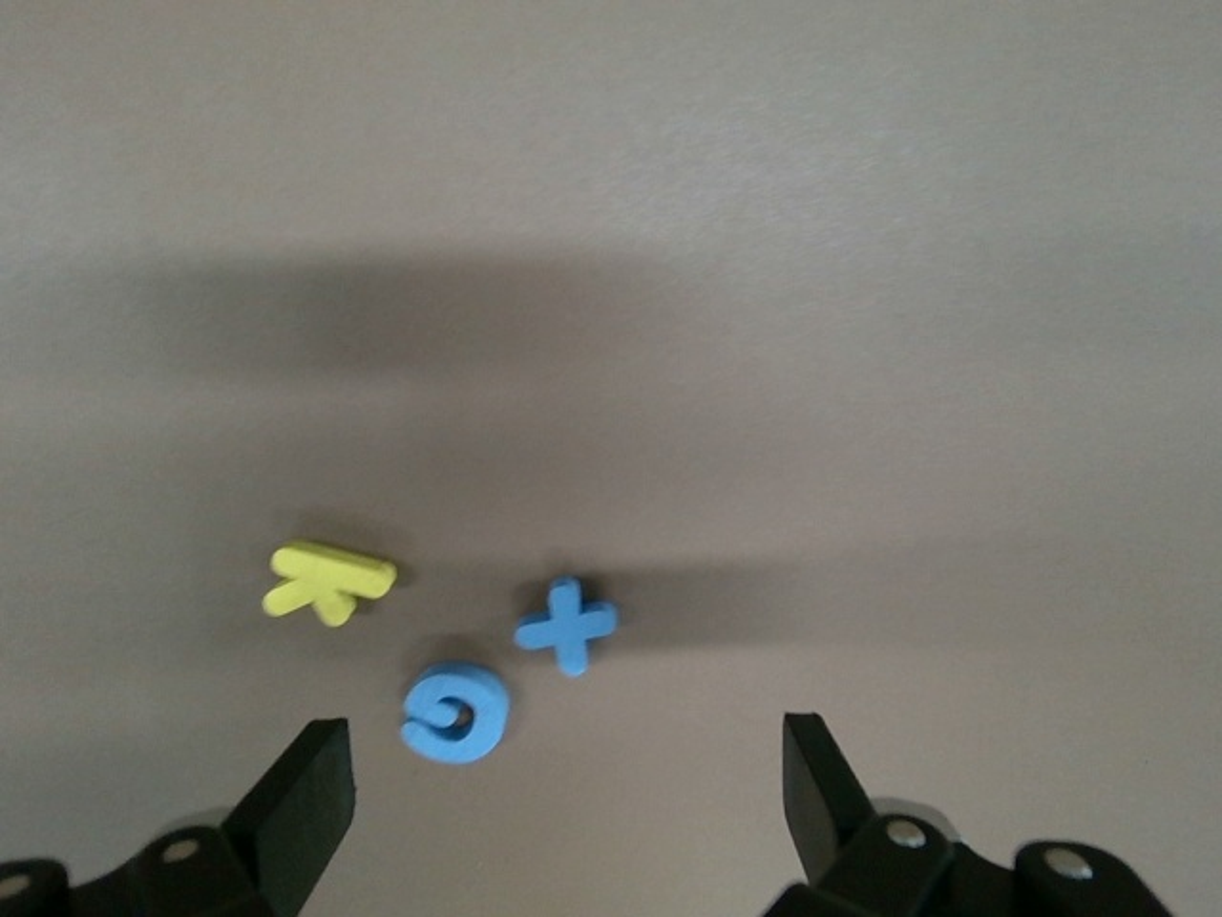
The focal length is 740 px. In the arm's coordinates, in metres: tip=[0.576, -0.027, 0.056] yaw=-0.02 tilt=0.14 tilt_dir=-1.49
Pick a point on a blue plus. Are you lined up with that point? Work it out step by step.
Blue plus: at (566, 629)
Spot straight below the gripper: (573, 616)
Error right in the picture ~ -0.002 m
Error up in the picture ~ -0.004 m
Picture right, in the arm's axes = (cos(yaw), sin(yaw)) = (cos(-0.02), sin(-0.02)) = (1.000, -0.020)
Picture up, in the arm's axes = (-sin(yaw), cos(yaw)) = (0.020, 1.000)
Move = error right * picture right + error up * picture up = -0.002 * (1.000, -0.020) + (-0.004) * (0.020, 1.000) = (-0.002, -0.004) m
Goal = tip + move = (0.576, -0.027) + (-0.002, -0.004) = (0.574, -0.031) m
Distance to move = sqrt((-0.002)**2 + (-0.004)**2) = 0.004 m
Lined up (within 0.02 m)? 0.004 < 0.02, so yes
